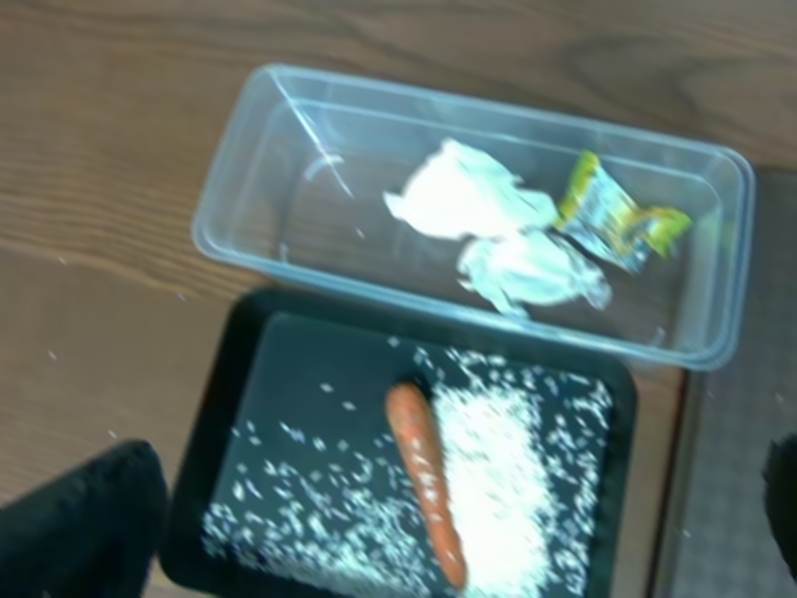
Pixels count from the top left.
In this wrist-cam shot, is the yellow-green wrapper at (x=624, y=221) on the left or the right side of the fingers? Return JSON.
{"value": "right"}
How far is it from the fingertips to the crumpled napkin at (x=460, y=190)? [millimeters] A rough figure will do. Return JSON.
{"value_mm": 331}
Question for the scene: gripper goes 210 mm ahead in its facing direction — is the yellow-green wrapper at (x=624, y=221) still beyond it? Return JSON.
{"value": true}
